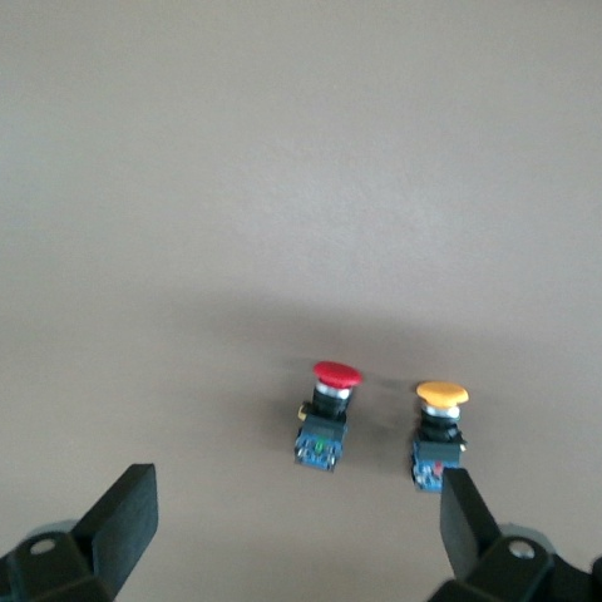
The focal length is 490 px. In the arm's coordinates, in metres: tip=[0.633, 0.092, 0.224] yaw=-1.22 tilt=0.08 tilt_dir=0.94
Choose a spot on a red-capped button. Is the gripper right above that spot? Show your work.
Red-capped button: pixel (336, 375)
Where the gripper would land: (331, 367)
Gap right in the picture ≈ 0.005 m
Gap up in the picture ≈ -0.005 m
Picture right, in the arm's axes = (cos(yaw), sin(yaw)) = (cos(-1.22), sin(-1.22)) = (0.344, -0.939)
Picture up, in the arm's axes = (-sin(yaw), cos(yaw)) = (0.939, 0.344)
Move = gap right × picture right + gap up × picture up = 0.005 × (0.344, -0.939) + (-0.005) × (0.939, 0.344) = (-0.003, -0.006) m
Target = tip + move = (0.633, 0.092) + (-0.003, -0.006) = (0.630, 0.086) m
Length of the move = √((-0.003)² + (-0.006)²) = 0.007 m
Lined up (within 0.02 m)? 0.007 < 0.02, so yes
